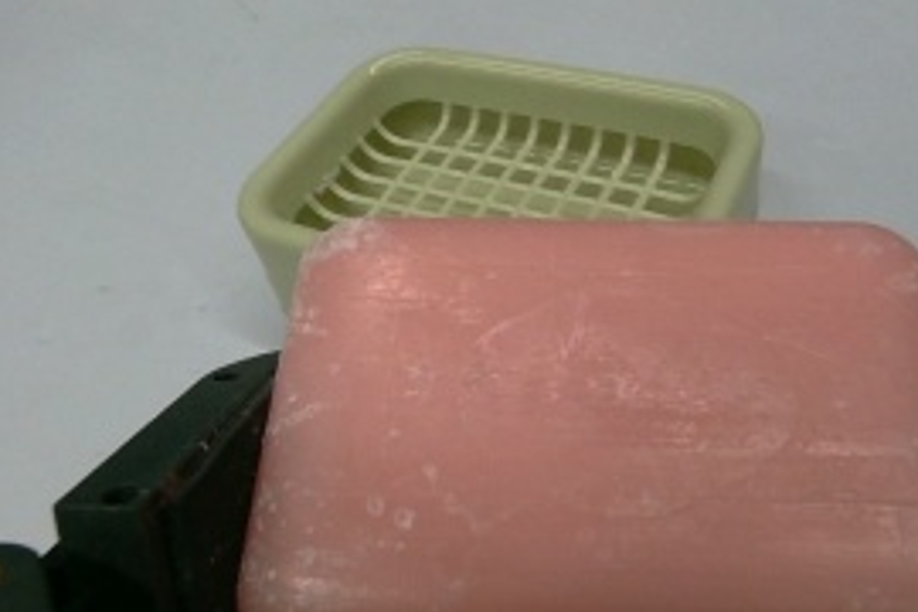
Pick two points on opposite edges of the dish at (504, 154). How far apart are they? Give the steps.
Real span ≈ 12.8 cm
Edges: (240, 200), (737, 102)
Span in pixels = √((737 - 240)² + (200 - 102)²) = 507 px
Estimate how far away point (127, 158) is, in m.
0.263
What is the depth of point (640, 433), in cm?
7.0
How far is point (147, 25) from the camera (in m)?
0.318
